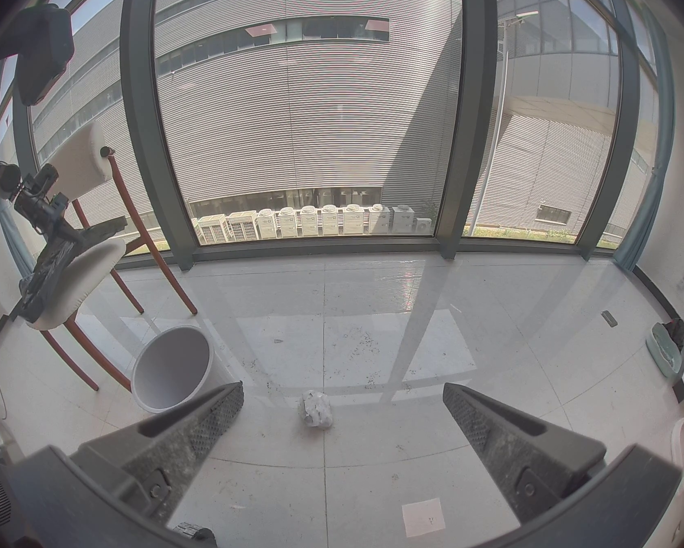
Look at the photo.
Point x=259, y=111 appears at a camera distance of 78 cm.
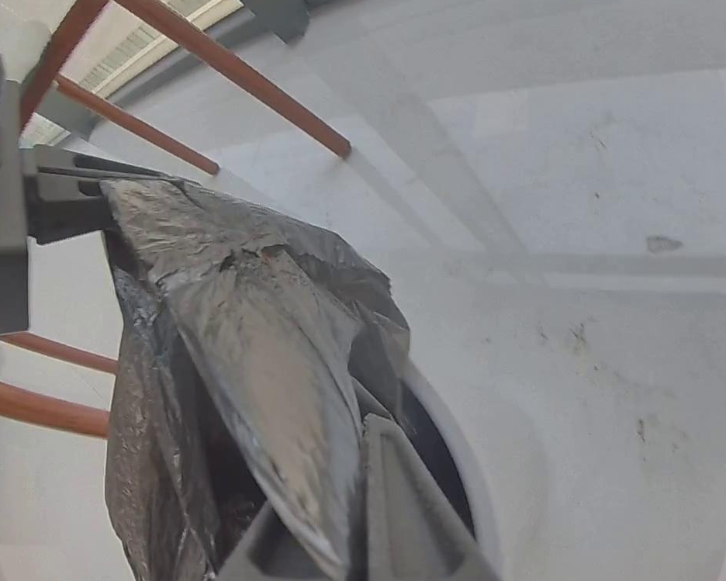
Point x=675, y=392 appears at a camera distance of 29 cm.
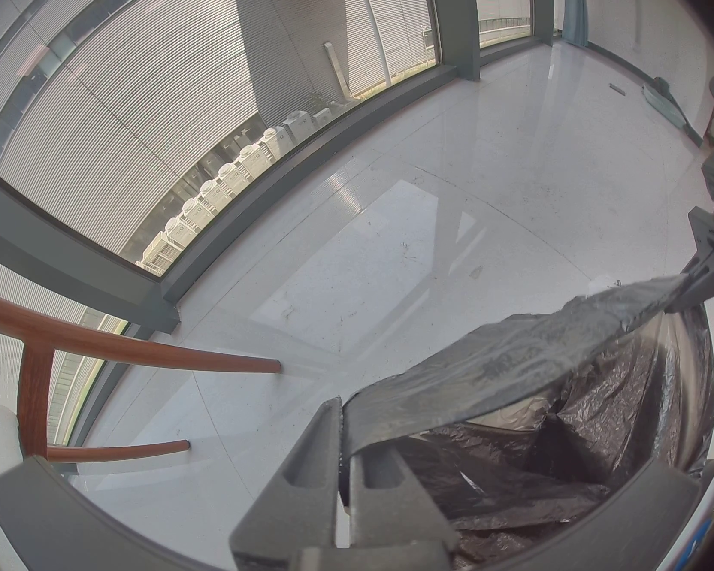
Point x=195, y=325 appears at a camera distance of 51 cm.
